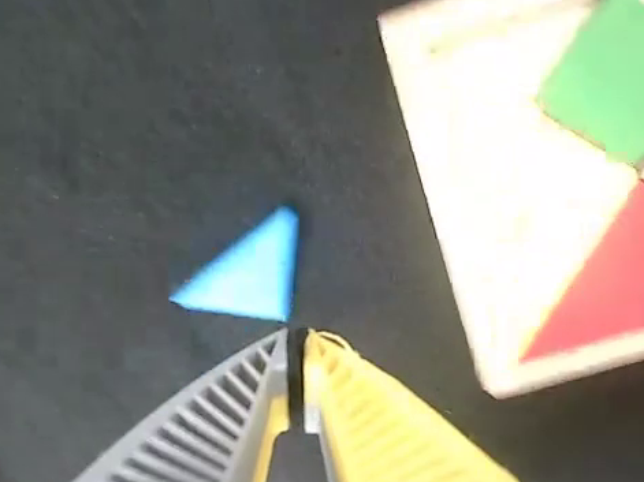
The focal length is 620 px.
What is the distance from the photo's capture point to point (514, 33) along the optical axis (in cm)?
16.9

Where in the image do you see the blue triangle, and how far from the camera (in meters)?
[246,275], 0.196 meters

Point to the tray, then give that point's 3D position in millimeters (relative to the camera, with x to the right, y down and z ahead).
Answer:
[453, 139], at (38, -29, 179)

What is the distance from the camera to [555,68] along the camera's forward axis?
6.78 inches

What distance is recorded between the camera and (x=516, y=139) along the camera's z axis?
179 millimetres

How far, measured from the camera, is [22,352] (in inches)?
8.29

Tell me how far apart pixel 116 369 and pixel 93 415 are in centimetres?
2.1

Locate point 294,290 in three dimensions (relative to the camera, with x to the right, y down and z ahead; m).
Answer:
(-0.009, 0.016, 0.200)

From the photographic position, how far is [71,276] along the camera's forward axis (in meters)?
0.201

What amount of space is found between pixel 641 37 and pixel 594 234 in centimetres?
5.6

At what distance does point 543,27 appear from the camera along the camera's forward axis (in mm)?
169

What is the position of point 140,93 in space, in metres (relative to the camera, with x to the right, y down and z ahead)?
(-0.052, -0.042, 0.180)

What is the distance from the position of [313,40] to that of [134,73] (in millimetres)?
52

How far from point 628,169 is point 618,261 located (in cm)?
2.8

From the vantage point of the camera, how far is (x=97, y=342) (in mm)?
208

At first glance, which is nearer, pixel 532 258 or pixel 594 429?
pixel 532 258

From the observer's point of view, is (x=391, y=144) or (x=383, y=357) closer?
(x=391, y=144)

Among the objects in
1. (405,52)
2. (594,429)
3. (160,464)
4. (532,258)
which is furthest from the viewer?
(594,429)

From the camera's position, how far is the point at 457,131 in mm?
178
